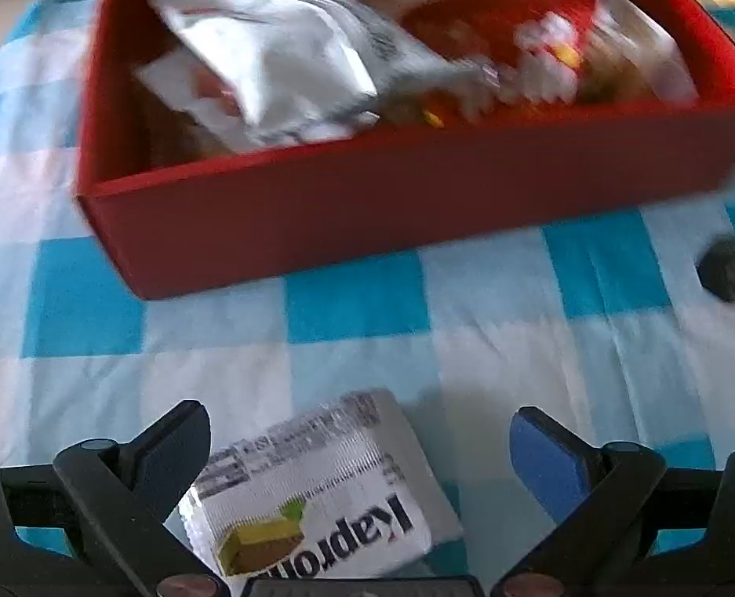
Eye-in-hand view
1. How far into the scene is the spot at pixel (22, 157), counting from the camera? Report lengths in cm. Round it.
25 cm
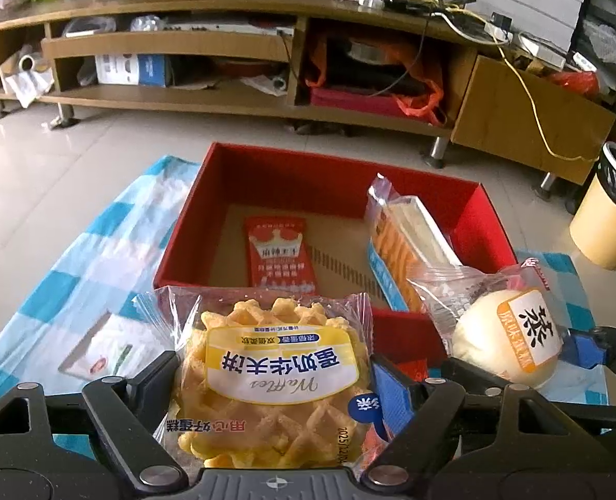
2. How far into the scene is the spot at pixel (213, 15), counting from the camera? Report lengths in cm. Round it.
78 cm
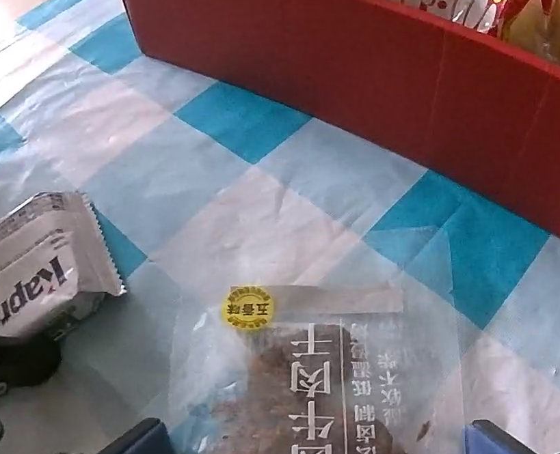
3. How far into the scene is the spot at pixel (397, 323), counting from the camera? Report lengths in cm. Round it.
17 cm
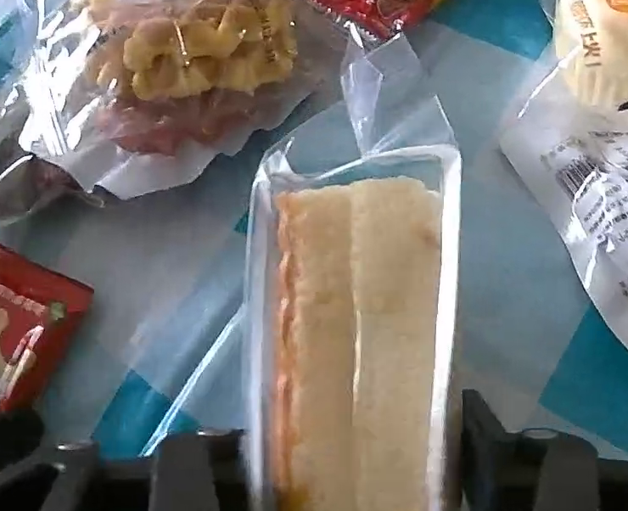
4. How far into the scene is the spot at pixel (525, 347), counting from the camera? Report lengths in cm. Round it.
17 cm
